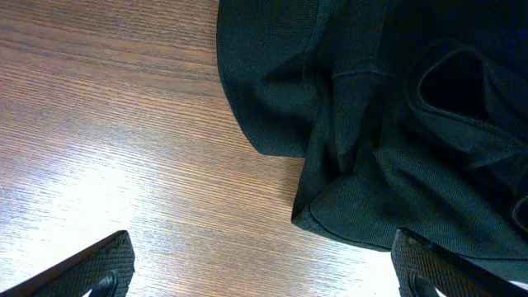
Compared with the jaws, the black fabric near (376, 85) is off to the right.
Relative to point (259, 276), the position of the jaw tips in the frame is higher.
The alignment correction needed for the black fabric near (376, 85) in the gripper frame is 6 centimetres right and 4 centimetres up.
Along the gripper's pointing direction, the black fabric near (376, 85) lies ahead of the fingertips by 8 centimetres.
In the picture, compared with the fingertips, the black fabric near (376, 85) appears higher.
